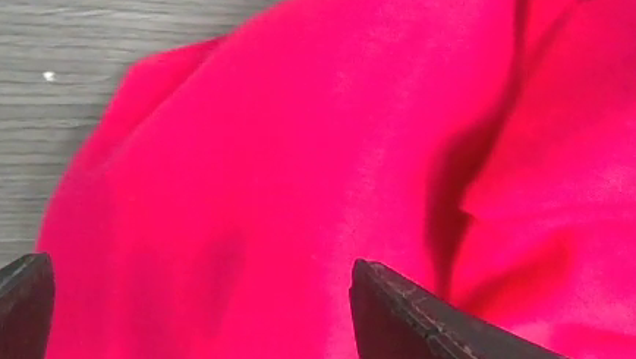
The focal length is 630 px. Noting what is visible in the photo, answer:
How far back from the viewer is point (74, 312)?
171 millimetres

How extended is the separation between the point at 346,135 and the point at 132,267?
74mm

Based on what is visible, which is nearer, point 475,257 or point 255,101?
point 255,101

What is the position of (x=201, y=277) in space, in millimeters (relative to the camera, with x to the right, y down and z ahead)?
(-34, 28, 180)

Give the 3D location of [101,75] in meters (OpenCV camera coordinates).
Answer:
(-0.072, -0.035, 0.204)

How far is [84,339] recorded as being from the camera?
170 mm

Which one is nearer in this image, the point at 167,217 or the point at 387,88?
the point at 167,217

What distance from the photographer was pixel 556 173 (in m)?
0.19

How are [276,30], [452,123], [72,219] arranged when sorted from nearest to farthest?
[72,219] < [276,30] < [452,123]

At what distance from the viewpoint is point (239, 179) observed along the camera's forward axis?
0.18m

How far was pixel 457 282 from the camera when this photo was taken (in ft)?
0.71

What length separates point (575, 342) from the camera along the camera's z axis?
0.764 ft

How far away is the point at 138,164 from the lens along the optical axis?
0.572 ft

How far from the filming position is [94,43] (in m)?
0.20

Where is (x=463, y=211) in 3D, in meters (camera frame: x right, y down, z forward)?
(0.043, 0.010, 0.201)

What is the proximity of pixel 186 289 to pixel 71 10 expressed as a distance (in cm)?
10.2

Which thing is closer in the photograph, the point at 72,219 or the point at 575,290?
the point at 72,219

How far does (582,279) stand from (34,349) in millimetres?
158

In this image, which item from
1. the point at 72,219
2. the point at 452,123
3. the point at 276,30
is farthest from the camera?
the point at 452,123

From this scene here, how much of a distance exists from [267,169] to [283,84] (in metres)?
0.03

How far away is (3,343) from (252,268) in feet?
0.28

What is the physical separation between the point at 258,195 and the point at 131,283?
4.4cm

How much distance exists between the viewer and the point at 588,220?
199 millimetres
